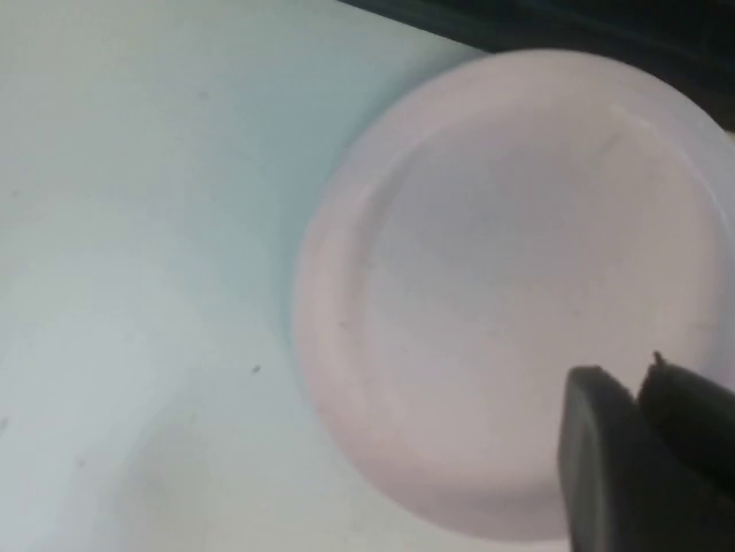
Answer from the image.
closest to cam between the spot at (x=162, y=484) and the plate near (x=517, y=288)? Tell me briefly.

Pretty sure it's the plate near (x=517, y=288).

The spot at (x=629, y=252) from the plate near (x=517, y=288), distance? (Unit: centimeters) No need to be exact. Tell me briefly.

That's roughly 5 centimeters.

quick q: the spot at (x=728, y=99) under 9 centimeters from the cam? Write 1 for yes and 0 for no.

0

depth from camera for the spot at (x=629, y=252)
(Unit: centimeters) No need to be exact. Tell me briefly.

It's roughly 26 centimeters from the lens.

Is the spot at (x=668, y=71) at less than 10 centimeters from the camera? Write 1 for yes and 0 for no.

0

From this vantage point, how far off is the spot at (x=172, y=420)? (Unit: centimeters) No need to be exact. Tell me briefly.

Depth: 35 centimeters.

